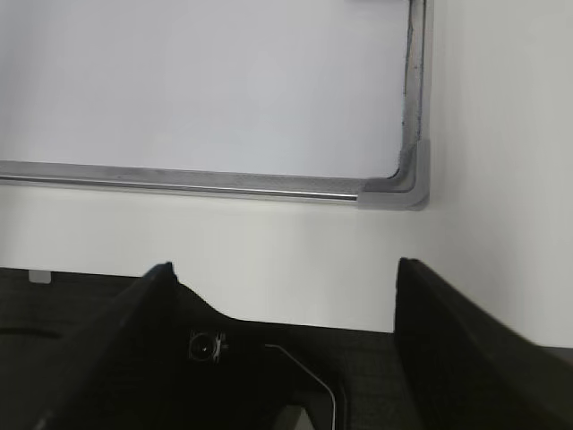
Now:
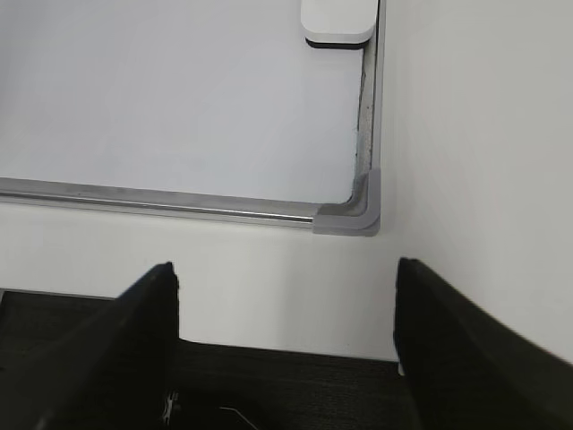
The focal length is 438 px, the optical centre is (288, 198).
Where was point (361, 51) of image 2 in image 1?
[407, 2]
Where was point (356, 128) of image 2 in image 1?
[402, 92]
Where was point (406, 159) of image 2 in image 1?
[457, 125]
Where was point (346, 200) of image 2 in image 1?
[393, 173]
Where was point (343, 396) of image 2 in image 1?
hidden
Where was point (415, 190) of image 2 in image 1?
[468, 159]
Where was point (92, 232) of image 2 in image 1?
[136, 215]
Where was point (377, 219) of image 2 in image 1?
[426, 194]
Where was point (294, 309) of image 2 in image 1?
[341, 288]
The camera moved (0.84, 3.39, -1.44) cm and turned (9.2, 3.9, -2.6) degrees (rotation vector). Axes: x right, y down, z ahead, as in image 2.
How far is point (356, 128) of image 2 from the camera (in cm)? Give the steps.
Same point in image 1: (402, 92)
Lens distortion: small
Corrected for the turn = (402, 92) rotated by (-9.2, -3.9, 2.6) degrees = (371, 170)
Parallax in y = 170 - 128 = 42 px
Pixels from centre = 170 - 198 = -28 px
Depth = (focal length * move down - pixels from centre * move ahead) / parallax = (438 * 3.39 - (-28) * (-1.44)) / 42 = (1484.82 - 40.32) / 42 = 1444.5 / 42 = 34.4 cm
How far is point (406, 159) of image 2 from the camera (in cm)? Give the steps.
Same point in image 1: (457, 125)
Lens distortion: small
Corrected for the turn = (457, 125) rotated by (-9.2, -3.9, 2.6) degrees = (423, 204)
Parallax in y = 204 - 159 = 45 px
Pixels from centre = 204 - 198 = 6 px
Depth = (focal length * move down - pixels from centre * move ahead) / parallax = (438 * 3.39 - 6 * (-1.44)) / 45 = (1484.82 - (-8.64)) / 45 = 1493.46 / 45 = 33.2 cm
